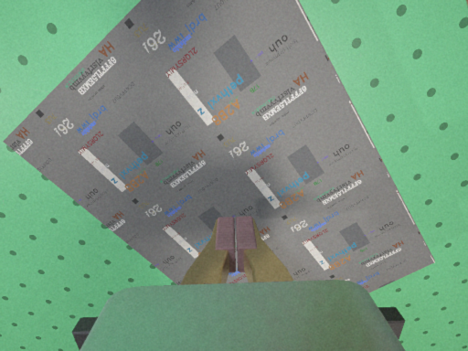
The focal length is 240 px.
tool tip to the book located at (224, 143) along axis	1.5 cm.
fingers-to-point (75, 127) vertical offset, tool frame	Up: 5.4 cm.
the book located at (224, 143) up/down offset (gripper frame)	Up: 4.5 cm.
